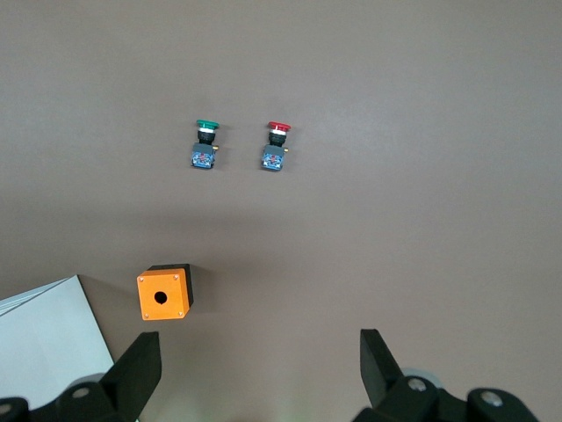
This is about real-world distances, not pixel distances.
As the crow flies, the spot at (52, 192) to the spot at (144, 129) is 206 millimetres.
The spot at (52, 192) sits 605 millimetres from the camera.
The segment joining the spot at (8, 125) and the spot at (506, 189) has a length of 883 millimetres.
The spot at (93, 28) lies at a distance from the spot at (189, 205) of about 334 millimetres.
The distance between the lens and the spot at (93, 28) is 563 millimetres.
The scene depth at the spot at (189, 205) is 607 millimetres.
